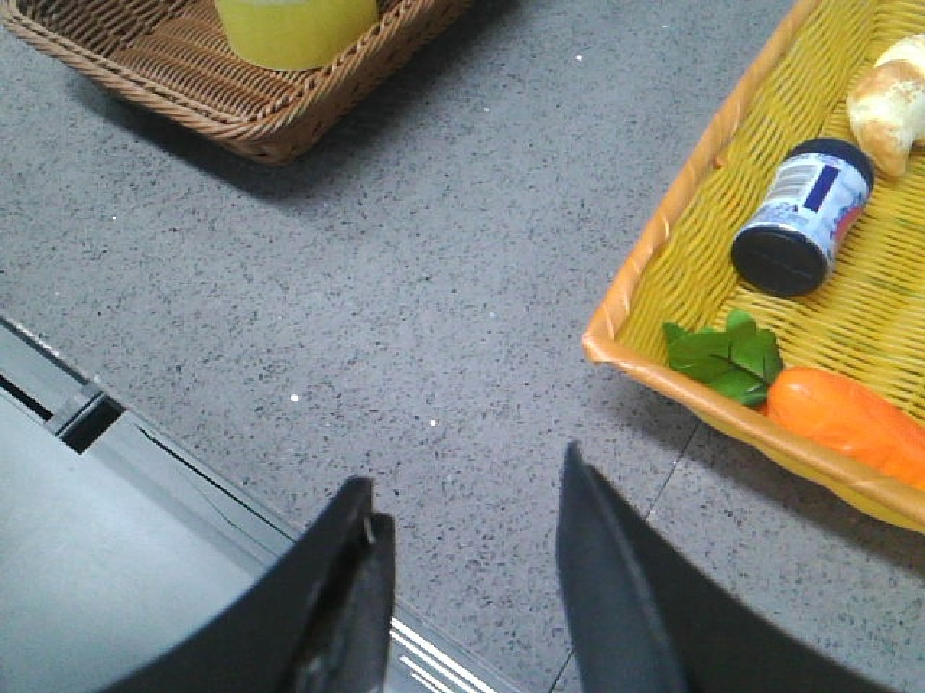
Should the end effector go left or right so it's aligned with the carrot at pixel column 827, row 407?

right

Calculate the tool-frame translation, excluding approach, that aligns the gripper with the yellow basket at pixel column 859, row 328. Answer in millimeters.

right by 197 mm; down by 55 mm

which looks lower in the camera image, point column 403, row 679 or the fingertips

point column 403, row 679

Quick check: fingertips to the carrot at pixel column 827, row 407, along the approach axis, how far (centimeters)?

16.9 cm

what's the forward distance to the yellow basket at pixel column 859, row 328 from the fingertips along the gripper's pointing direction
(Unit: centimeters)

24.2 cm

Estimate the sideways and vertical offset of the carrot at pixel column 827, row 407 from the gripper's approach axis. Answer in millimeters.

right by 148 mm; down by 63 mm

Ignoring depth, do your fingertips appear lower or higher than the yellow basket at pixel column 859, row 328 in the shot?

lower

